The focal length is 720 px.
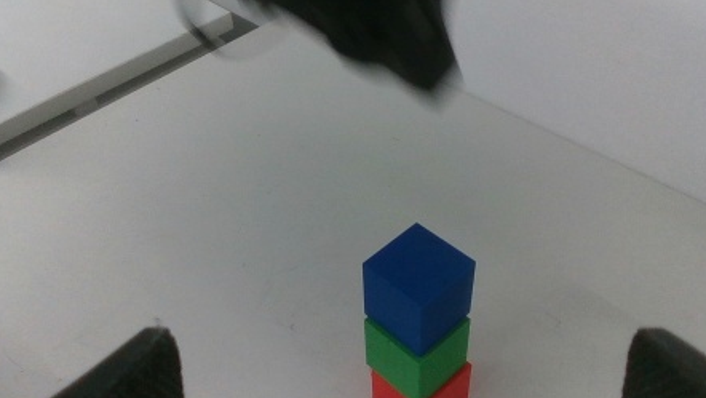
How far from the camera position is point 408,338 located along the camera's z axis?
43.6 centimetres

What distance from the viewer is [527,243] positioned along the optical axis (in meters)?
0.649

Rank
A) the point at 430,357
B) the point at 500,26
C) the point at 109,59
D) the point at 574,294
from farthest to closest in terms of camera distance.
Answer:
the point at 109,59 > the point at 500,26 > the point at 574,294 > the point at 430,357

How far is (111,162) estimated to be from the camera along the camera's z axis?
739 mm

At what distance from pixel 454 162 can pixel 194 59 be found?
355 mm

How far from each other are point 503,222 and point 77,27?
0.613 meters

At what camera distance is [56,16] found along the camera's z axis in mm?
957

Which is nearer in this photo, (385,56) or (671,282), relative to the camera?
(385,56)

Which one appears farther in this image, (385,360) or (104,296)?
(104,296)

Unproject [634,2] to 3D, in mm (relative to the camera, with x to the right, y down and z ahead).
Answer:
(243, -169, 624)

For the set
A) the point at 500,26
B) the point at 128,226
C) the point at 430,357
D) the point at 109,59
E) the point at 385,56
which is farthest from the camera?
the point at 109,59

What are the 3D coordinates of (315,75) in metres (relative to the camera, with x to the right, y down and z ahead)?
(-0.044, -0.145, 0.848)

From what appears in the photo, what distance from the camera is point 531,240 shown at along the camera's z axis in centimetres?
65.1

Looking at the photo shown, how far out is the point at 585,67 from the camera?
2.271 ft

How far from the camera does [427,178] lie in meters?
0.714

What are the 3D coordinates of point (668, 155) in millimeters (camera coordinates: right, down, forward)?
(296, -41, 680)

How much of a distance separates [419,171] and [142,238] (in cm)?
27.3

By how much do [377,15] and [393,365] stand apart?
25.8 centimetres

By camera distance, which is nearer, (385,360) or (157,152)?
(385,360)

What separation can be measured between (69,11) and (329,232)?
54.7 centimetres

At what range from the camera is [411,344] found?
0.438 meters

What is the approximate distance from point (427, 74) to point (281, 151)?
1.533ft

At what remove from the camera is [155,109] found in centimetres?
80.5
